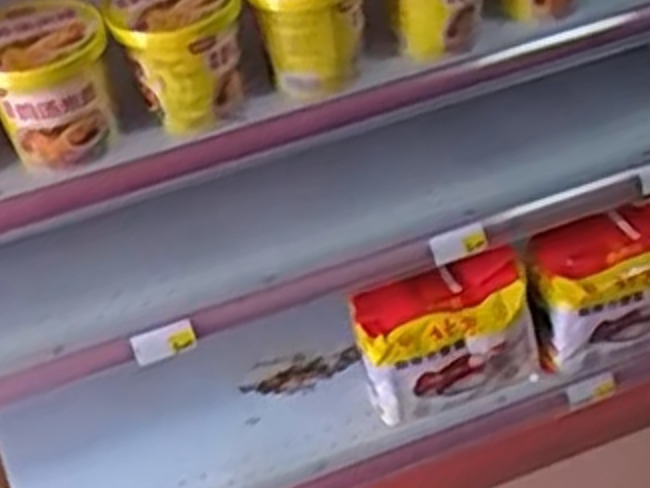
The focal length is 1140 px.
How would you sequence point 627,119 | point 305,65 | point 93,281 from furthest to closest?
point 627,119
point 93,281
point 305,65

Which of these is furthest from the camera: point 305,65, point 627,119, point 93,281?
point 627,119

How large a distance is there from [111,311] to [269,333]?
26.2cm

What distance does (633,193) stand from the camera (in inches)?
49.54

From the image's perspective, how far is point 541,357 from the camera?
1293 millimetres

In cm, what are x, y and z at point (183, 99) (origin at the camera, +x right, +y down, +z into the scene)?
(-11.9, -12.2, 98.5)

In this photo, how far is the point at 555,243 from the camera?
126.5 centimetres

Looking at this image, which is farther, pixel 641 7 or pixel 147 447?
pixel 147 447

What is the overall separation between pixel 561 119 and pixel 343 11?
423mm

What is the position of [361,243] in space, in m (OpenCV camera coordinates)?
(0.039, -0.001, 1.235)

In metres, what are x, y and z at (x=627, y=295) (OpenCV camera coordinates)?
(0.335, 0.056, 1.245)

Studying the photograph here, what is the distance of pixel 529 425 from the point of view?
1298mm

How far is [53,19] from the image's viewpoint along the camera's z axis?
97.7 centimetres

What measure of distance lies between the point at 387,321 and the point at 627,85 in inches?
15.28

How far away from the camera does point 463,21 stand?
1037 mm

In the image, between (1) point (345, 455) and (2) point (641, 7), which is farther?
(1) point (345, 455)

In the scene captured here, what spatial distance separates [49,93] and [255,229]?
300 millimetres

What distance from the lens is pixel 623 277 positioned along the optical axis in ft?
3.995

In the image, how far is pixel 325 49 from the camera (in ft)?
3.305

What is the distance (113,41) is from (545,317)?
0.557 meters

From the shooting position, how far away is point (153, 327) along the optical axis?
1.142 meters

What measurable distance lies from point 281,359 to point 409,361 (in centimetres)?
20.8

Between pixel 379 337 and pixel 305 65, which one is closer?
pixel 305 65
